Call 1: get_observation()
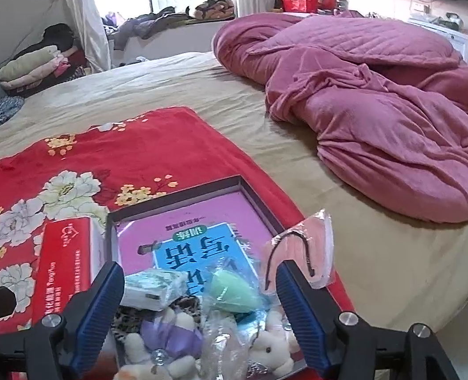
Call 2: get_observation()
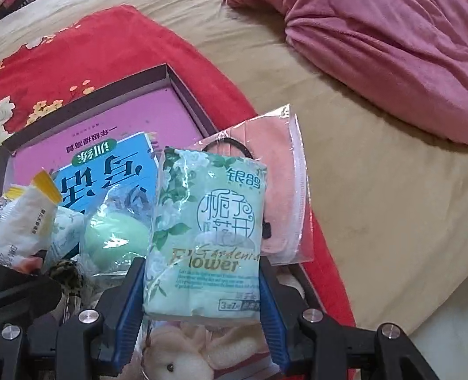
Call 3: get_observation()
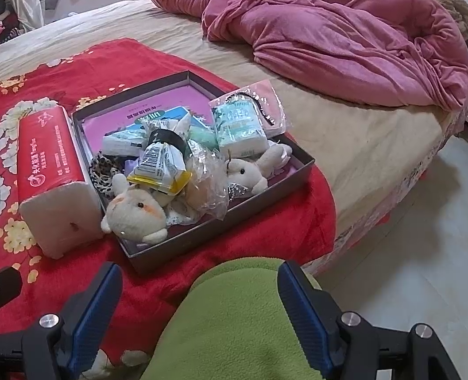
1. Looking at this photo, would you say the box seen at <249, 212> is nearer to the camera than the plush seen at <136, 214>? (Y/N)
N
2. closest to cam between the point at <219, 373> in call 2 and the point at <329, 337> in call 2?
the point at <329, 337> in call 2
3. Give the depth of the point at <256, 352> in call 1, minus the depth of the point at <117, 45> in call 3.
-44.5 centimetres
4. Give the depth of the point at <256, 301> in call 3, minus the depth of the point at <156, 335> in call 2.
6.4 centimetres
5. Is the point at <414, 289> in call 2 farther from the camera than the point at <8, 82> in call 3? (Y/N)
N
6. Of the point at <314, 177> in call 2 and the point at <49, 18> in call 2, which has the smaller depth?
the point at <314, 177> in call 2
